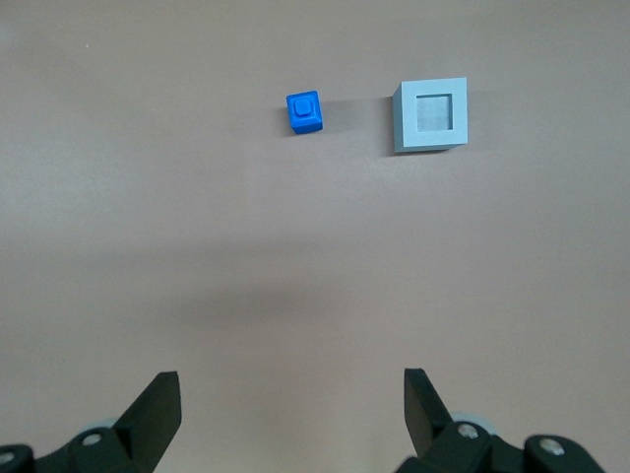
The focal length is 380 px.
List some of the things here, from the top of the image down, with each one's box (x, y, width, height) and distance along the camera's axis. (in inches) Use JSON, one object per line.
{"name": "light blue square block", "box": [393, 78, 75, 75], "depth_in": 21.1}
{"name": "small blue cube", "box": [286, 91, 37, 43], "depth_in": 21.1}

